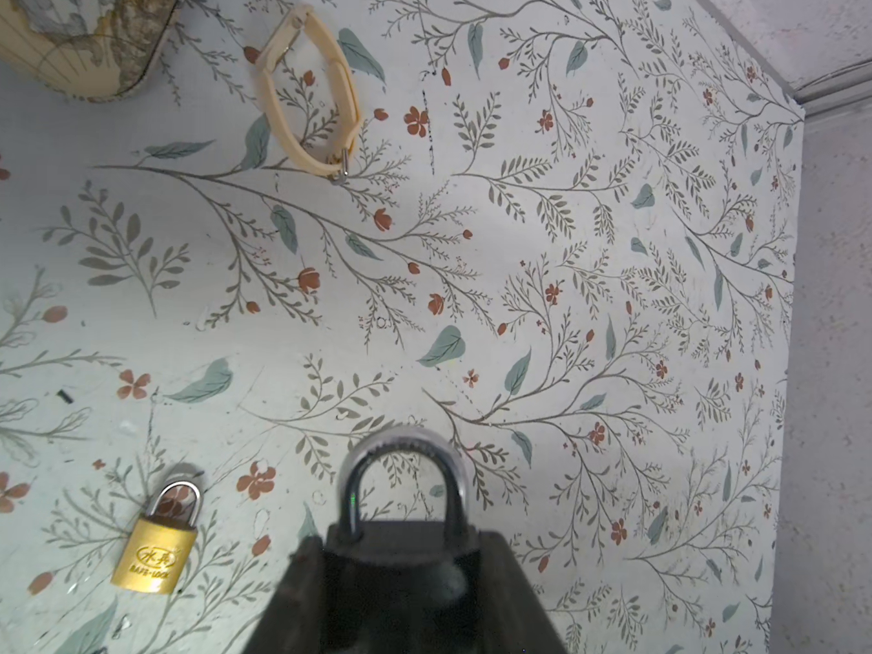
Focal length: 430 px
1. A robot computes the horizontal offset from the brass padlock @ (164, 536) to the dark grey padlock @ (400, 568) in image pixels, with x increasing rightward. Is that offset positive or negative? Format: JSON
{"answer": "positive"}
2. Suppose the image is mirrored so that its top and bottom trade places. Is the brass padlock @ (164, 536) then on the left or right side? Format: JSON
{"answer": "left"}
